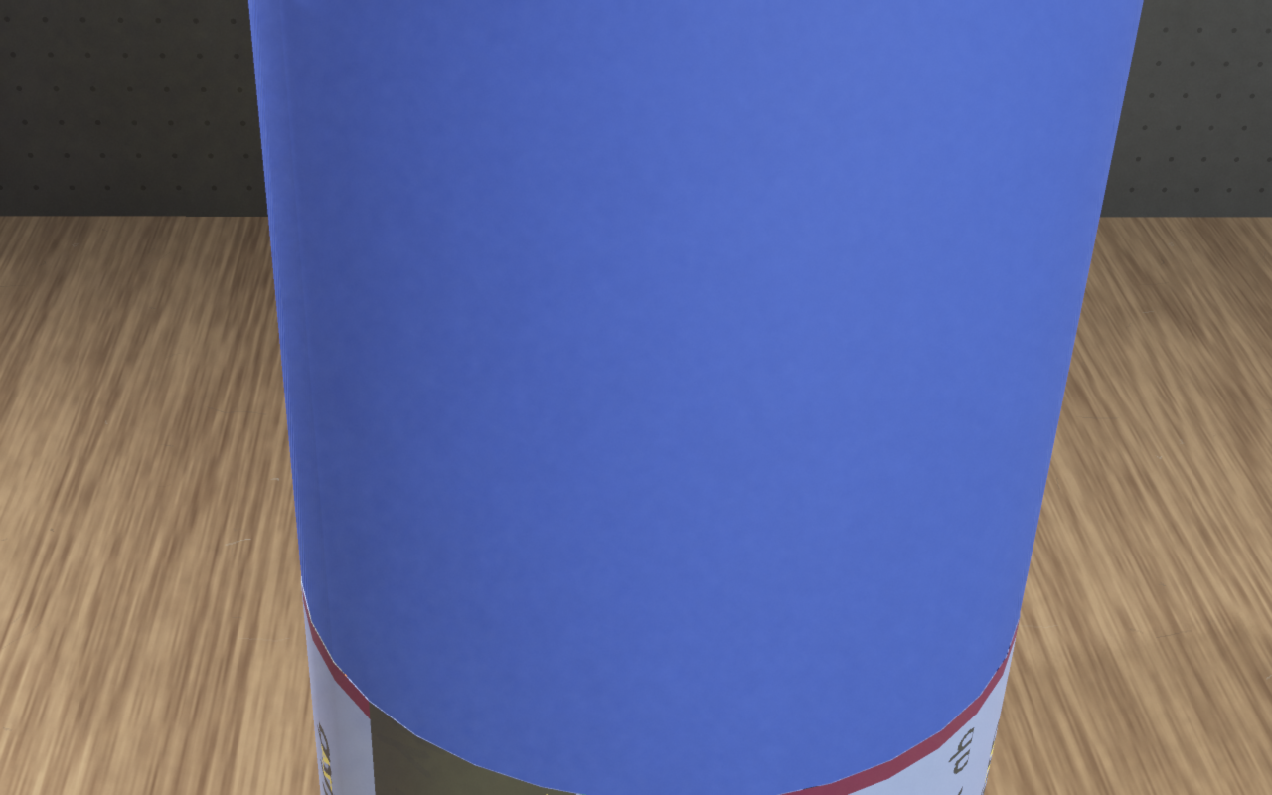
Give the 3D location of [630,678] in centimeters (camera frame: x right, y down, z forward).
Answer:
(-0.1, 2.7, 16.6)

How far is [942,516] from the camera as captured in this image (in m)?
0.17

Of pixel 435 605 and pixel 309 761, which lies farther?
pixel 309 761

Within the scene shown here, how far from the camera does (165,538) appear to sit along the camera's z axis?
0.46m

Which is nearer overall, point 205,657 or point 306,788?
point 306,788

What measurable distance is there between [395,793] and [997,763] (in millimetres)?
239

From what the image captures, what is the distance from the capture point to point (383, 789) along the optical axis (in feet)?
0.63

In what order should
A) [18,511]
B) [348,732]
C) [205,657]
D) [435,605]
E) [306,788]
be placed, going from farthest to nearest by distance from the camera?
[18,511], [205,657], [306,788], [348,732], [435,605]

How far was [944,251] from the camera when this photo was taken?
14.7 centimetres

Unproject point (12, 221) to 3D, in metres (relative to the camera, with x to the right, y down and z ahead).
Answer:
(-0.222, -0.063, 0.609)

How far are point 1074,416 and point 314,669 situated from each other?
367 millimetres

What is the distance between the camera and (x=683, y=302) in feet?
0.47

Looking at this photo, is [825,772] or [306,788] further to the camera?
[306,788]

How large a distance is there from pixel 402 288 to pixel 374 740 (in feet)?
0.20

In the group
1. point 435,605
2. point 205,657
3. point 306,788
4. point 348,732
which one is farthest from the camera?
point 205,657

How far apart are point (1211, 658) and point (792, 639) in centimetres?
30.0

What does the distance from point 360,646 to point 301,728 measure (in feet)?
0.75

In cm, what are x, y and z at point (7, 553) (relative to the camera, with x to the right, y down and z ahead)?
(-16.6, 4.1, 45.1)

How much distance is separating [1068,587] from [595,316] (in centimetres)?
33.6

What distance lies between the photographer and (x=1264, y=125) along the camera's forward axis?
2.050 feet

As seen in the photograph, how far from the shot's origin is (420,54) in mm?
139

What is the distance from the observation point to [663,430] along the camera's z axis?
15.0cm

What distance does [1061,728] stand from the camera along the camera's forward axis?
1.342 ft
